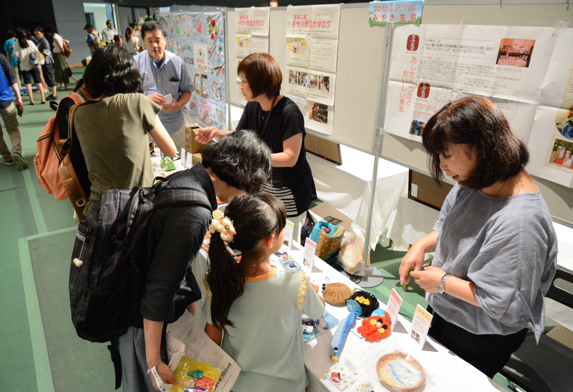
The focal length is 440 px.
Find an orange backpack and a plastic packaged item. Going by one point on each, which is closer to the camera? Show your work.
Orange backpack: pixel (52, 155), depth ~ 180.2 cm
Plastic packaged item: pixel (353, 250), depth ~ 229.5 cm
Comparison: 180.2 < 229.5
Closer: orange backpack
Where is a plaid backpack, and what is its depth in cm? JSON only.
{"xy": [116, 257], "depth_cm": 114.5}
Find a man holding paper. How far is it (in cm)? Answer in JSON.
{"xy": [164, 80], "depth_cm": 276.6}
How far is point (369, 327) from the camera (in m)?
1.389
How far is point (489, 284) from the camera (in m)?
1.129
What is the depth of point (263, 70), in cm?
173.4
